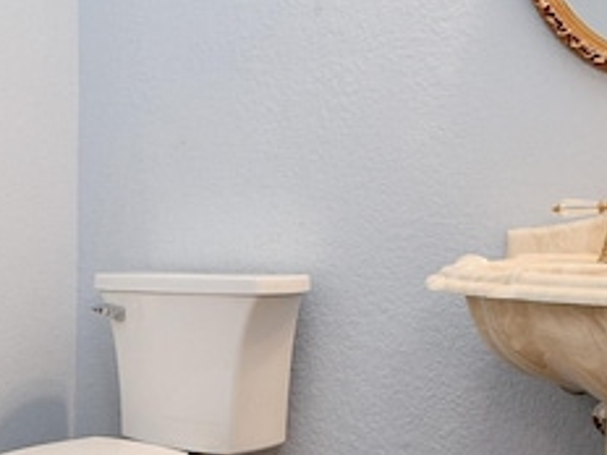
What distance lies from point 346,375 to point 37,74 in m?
0.96

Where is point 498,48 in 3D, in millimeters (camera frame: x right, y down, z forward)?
(321, -310, 1424)

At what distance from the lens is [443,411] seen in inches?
56.6

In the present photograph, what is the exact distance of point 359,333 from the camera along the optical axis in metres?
1.50

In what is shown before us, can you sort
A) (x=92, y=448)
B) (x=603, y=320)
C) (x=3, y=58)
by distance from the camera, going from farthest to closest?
(x=3, y=58) → (x=92, y=448) → (x=603, y=320)

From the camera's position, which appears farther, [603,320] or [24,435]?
[24,435]

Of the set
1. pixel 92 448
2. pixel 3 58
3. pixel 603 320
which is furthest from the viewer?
pixel 3 58

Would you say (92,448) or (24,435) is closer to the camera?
(92,448)

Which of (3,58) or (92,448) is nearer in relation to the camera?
(92,448)

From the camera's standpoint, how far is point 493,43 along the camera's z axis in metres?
1.43

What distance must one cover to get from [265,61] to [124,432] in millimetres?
805

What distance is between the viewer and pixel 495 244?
1409mm

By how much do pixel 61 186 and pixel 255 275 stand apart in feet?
1.91

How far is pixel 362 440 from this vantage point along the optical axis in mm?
1496

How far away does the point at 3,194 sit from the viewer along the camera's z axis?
5.20 feet

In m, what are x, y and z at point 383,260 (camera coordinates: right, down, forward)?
(0.14, 0.06, 1.49)

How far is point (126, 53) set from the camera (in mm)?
1746

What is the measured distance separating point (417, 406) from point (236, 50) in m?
0.80

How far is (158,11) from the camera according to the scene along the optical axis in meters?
1.71

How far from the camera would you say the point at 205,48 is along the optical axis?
1.65 metres

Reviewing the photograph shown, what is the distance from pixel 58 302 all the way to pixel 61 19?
0.68m

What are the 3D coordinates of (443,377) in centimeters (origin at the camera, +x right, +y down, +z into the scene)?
(24, 27, 144)

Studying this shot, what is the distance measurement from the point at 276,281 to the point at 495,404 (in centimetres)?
43
